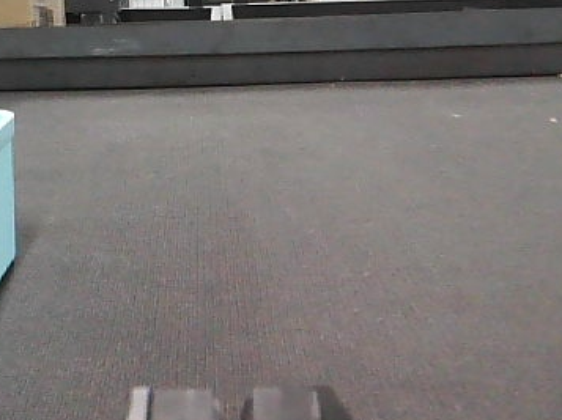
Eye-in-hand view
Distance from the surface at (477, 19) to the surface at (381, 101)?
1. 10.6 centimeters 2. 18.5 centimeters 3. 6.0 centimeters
2.
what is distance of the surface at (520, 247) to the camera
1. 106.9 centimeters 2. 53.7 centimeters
2.
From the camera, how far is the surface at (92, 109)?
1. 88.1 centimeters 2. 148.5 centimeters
1.
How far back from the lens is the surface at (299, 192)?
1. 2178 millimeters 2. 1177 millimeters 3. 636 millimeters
3.
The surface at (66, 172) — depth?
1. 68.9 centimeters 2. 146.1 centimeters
1.
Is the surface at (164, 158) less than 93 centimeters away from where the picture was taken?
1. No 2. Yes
2.
